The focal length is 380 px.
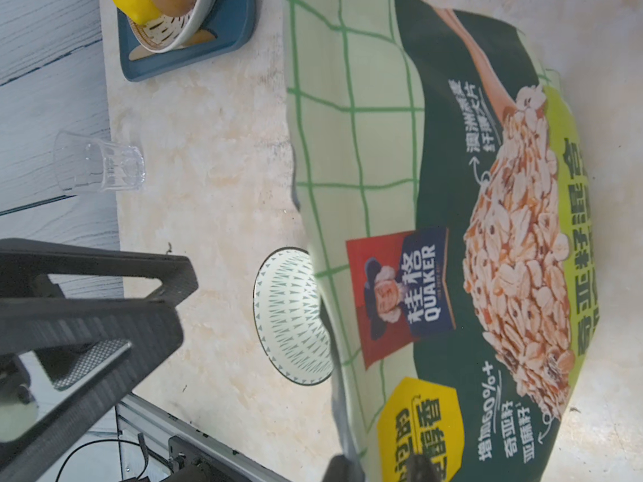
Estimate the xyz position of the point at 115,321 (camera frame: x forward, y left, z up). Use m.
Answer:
(0.138, 0.065, -0.025)

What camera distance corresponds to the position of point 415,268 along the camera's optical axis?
0.107 meters

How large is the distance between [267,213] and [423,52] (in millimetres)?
359

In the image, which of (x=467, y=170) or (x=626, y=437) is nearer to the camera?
(x=467, y=170)

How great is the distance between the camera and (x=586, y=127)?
0.218 meters

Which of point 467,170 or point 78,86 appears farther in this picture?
point 78,86

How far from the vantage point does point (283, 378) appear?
46.7 cm

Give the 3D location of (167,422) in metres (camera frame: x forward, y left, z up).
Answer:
(0.644, 0.232, -0.264)

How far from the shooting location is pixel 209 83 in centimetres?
51.0

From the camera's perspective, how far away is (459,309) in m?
0.119

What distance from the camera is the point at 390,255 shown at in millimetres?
100

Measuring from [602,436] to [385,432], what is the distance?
0.751 feet

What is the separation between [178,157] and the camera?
58.2 cm

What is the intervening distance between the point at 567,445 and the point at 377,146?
0.880ft

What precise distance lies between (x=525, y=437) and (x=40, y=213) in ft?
2.745

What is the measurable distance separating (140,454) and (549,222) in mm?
739

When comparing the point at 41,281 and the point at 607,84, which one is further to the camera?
the point at 607,84

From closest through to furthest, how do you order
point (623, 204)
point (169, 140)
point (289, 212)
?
point (623, 204) → point (289, 212) → point (169, 140)

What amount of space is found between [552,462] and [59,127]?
0.841 meters

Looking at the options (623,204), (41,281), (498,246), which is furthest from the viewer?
(623,204)

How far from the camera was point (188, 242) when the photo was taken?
58.7cm

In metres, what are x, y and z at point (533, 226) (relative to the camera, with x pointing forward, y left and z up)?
(0.145, -0.088, 0.006)

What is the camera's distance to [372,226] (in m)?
0.097
